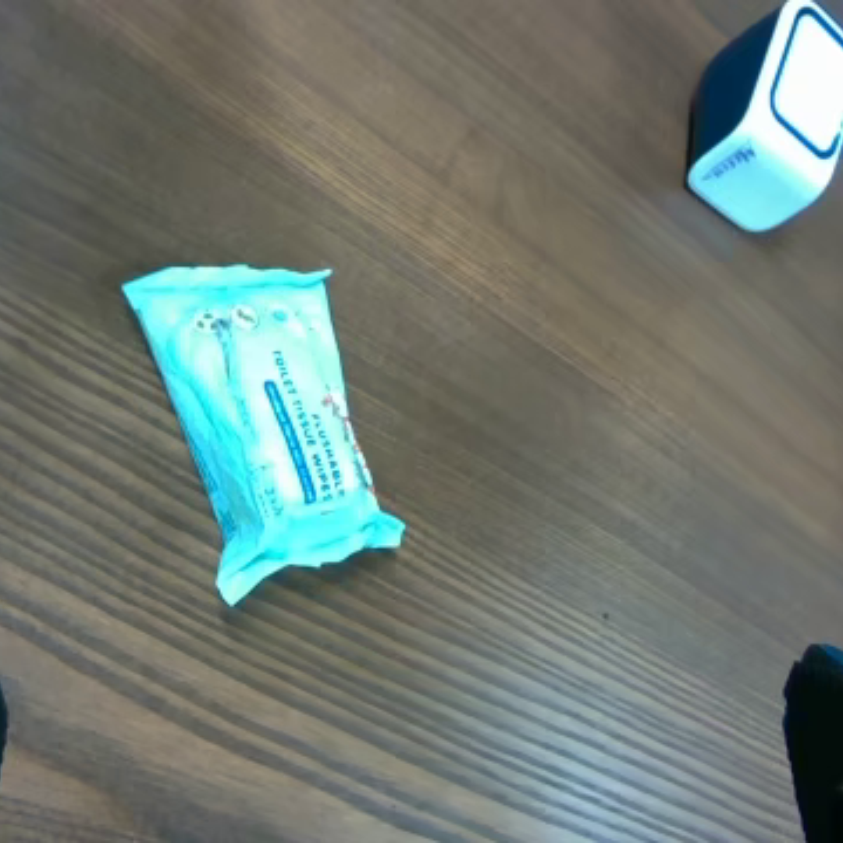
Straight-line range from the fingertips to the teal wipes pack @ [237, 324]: 210 mm.
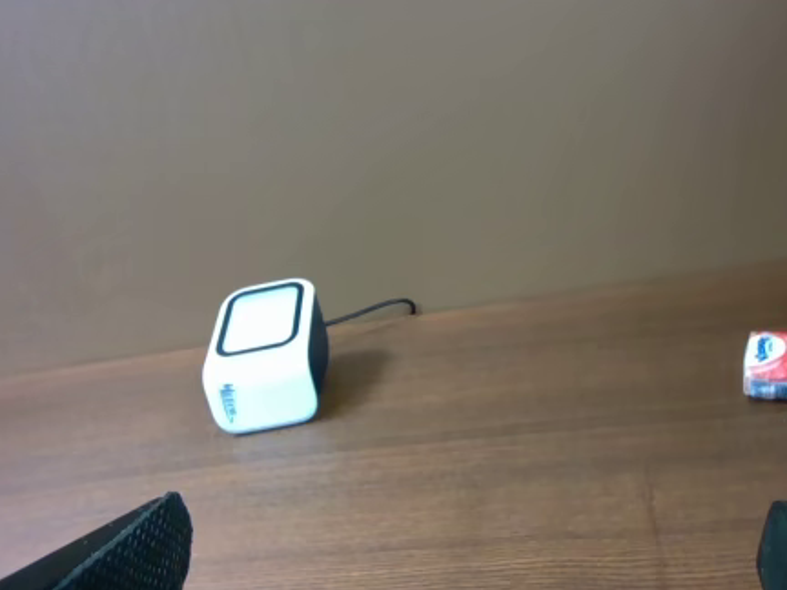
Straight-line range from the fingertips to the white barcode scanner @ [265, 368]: 410 mm.
